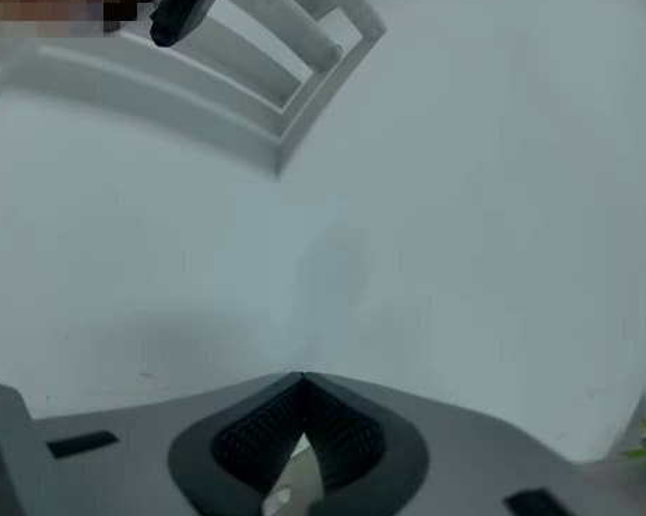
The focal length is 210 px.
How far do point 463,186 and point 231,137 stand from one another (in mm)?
674

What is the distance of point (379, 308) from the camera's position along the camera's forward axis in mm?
444

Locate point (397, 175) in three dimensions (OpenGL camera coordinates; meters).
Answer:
(0.171, 0.187, -0.455)

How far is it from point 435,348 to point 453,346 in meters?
0.04

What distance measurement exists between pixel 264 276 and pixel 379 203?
16.06 inches

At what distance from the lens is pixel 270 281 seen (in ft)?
2.19

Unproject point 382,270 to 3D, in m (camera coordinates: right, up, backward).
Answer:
(0.130, -0.027, -0.452)

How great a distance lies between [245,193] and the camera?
2.081 ft

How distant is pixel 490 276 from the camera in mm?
319

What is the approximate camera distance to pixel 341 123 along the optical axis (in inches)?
22.76

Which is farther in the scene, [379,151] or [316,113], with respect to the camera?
[316,113]

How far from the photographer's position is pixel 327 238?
558 mm

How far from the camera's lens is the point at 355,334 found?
1.539 feet

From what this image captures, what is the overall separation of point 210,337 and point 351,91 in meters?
0.84

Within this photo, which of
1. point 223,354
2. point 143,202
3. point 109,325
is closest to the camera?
point 109,325

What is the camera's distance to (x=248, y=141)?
661mm

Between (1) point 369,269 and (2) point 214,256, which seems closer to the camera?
(1) point 369,269

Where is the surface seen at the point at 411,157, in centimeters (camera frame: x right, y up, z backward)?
(20.1, 22.6, -43.7)

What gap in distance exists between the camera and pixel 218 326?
0.52 m

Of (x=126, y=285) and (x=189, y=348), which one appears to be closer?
(x=126, y=285)

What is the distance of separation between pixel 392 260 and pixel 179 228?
0.52 m

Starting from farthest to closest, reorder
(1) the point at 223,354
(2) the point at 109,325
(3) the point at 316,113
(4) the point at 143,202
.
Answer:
(3) the point at 316,113
(1) the point at 223,354
(4) the point at 143,202
(2) the point at 109,325

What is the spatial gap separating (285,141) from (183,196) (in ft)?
1.44
